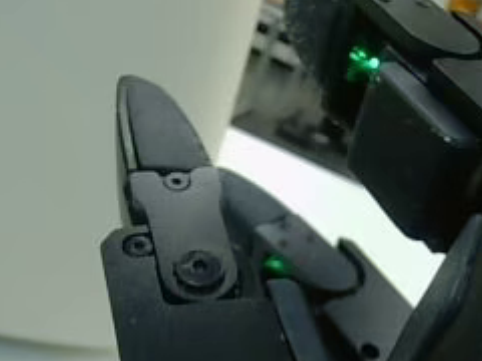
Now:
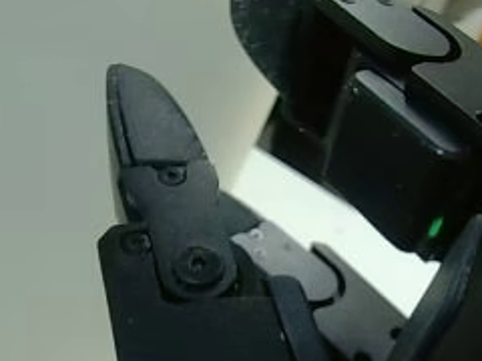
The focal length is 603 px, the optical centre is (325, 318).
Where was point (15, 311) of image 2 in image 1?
[29, 285]
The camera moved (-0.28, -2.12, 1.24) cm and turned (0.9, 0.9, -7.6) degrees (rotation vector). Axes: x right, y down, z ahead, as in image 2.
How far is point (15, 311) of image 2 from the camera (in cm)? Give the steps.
In image 1: (29, 285)
Lens distortion: small
With the camera's turn undone = (29, 285) rotated by (-0.9, -0.9, 7.6) degrees = (24, 255)
Parallax in y = 255 - 311 = -56 px
Pixels from centre = 255 - 318 = -63 px
Depth = (focal length · move down - pixels from centre · move ahead) / parallax = (603 · (-2.12) - (-63) · 1.24) / (-56) = (-1278.36 - (-78.12)) / (-56) = -1200.24 / (-56) = 21.4 cm
